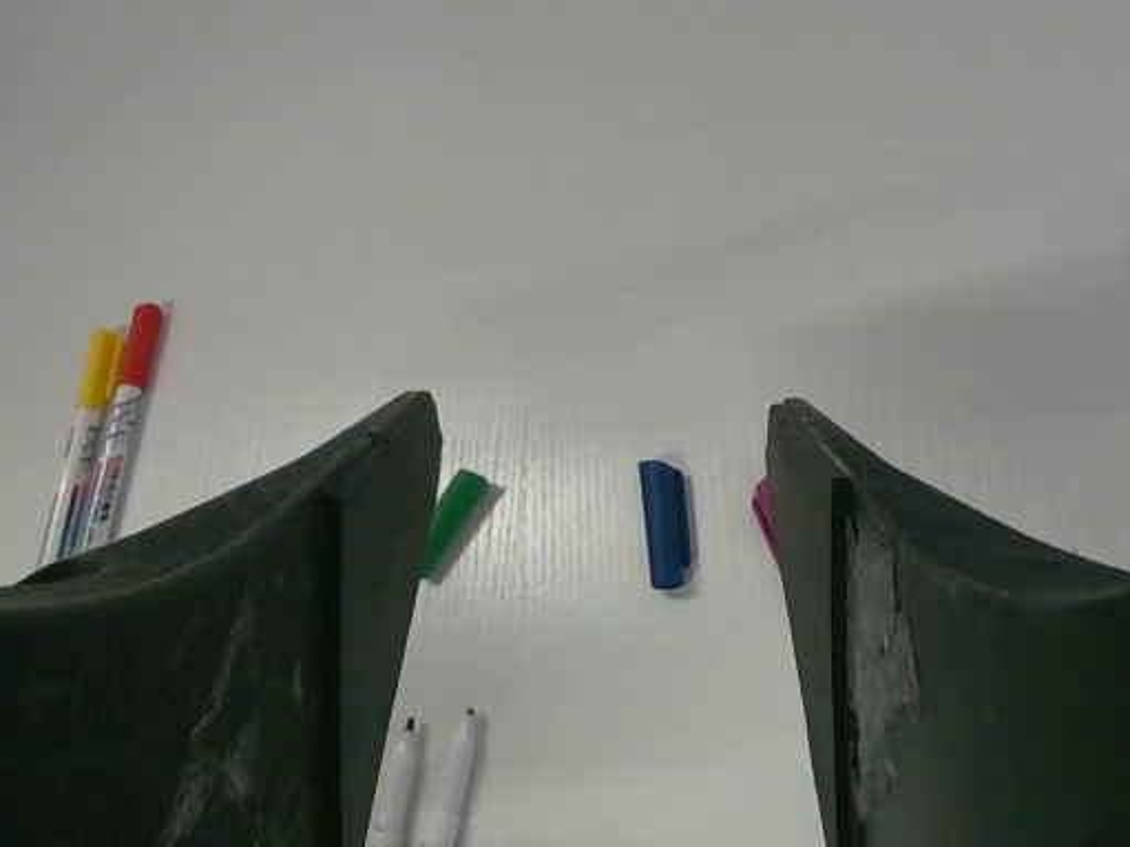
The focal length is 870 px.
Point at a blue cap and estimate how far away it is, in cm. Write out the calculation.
Location: (660, 480)
Edge pixels: (660, 461), (673, 586)
Apparent size = sqrt((673 - 660)**2 + (586 - 461)**2) = 126 px
Actual size ~ 4.1 cm
Distance from the camera = focal length * actual size / apparent size = 870 * 4.1 / 126 = 28.3 cm
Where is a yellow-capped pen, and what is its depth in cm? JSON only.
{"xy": [105, 348], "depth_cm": 41.2}
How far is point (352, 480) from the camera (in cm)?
10.6
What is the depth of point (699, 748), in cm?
25.8
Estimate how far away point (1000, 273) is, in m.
0.29
